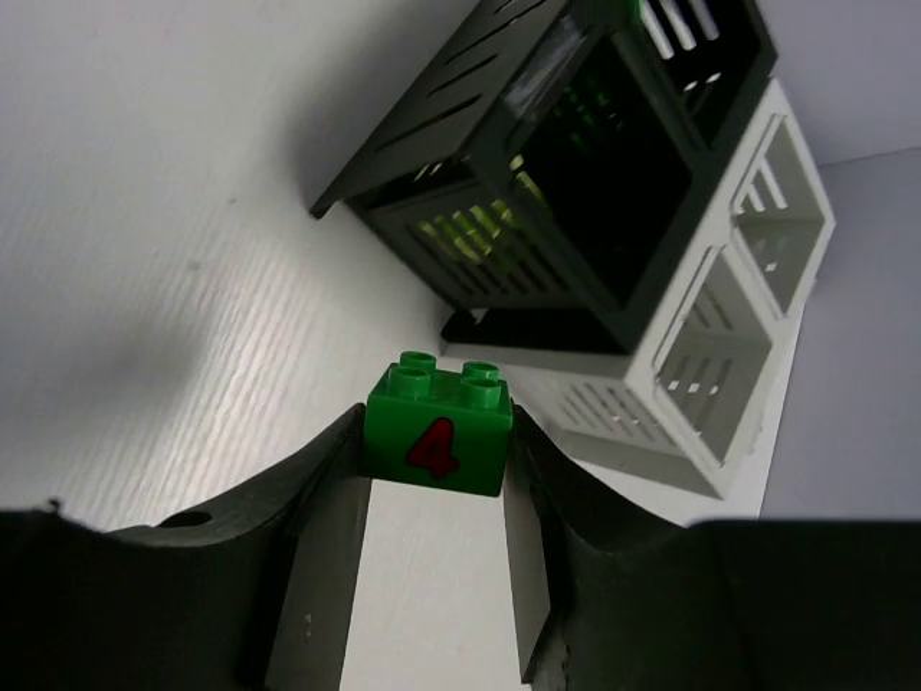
Q: Which way should the gripper drift, right or left, to bump into the white container at [667, 413]?
(A) right
(B) left
A: (A) right
Q: To blur out the part of the white container at [667, 413] for privacy, which half of the image can stay sharp, left or right?
(A) left
(B) right
A: (A) left
